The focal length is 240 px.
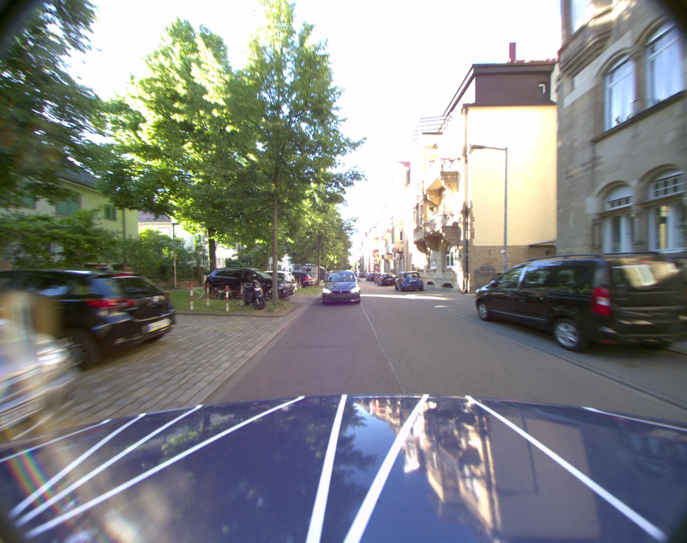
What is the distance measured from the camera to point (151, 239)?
19850 millimetres

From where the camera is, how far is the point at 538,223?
49.4ft

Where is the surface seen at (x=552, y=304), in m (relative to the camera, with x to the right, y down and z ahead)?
(4.22, 0.61, 4.92)

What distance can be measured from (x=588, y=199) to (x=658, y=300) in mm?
5210

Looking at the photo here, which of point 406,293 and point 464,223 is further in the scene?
point 406,293

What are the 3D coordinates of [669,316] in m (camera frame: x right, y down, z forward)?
(5.09, 0.67, 3.79)

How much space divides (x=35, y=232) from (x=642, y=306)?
17.0 metres

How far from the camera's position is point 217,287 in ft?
38.3

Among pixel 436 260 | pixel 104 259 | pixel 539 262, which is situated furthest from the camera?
pixel 436 260

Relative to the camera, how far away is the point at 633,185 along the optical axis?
6.30m

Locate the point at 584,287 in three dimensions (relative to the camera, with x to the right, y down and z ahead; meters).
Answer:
(4.18, 0.23, 4.22)

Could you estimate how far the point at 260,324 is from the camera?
753 cm

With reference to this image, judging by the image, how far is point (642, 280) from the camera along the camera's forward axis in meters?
3.99

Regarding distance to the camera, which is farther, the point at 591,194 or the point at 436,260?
the point at 436,260

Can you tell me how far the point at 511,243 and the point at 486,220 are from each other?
7.00 feet

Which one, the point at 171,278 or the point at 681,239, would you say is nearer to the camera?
the point at 681,239

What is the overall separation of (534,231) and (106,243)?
75.3 feet

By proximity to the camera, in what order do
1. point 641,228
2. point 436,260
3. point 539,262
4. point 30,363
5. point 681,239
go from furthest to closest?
point 436,260
point 539,262
point 641,228
point 681,239
point 30,363

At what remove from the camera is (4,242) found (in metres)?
8.48

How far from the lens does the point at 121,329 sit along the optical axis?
367 cm

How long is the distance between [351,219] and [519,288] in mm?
19136

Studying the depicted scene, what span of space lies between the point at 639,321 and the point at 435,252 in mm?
16158

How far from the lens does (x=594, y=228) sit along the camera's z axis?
7.30 meters
